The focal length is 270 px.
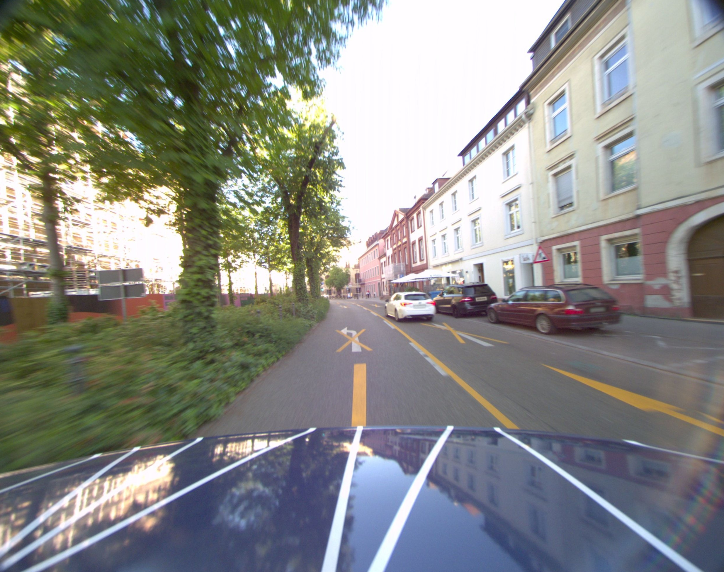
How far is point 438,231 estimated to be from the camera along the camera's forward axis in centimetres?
2616

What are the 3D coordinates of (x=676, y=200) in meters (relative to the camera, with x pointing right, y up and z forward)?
(9.35, 2.55, 8.07)

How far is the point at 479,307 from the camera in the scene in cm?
1248

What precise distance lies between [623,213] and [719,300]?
12.7 ft

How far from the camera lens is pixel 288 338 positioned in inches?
284

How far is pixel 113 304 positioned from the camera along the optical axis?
10520 millimetres

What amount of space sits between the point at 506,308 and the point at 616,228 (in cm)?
507

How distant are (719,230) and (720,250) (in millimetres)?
552

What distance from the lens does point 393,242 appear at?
1667 inches

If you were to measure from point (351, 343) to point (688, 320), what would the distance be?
1018 cm

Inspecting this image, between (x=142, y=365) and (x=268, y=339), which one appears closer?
(x=142, y=365)

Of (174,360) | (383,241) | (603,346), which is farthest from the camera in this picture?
(383,241)

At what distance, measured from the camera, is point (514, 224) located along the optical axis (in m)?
16.4

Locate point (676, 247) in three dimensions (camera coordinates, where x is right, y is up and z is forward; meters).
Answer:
(9.46, 1.16, 8.12)

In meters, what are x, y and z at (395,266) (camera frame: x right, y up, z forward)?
(4.51, 2.56, 35.92)

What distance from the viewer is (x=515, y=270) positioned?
1578 centimetres

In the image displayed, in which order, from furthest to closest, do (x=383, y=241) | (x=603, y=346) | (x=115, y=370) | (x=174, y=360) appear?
(x=383, y=241), (x=603, y=346), (x=174, y=360), (x=115, y=370)

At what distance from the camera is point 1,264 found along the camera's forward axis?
1653 cm

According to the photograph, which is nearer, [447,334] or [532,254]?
[447,334]

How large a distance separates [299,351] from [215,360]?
3488 mm

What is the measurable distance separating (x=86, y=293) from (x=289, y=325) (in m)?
16.5

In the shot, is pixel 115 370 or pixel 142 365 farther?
pixel 142 365

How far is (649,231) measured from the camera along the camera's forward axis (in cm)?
879
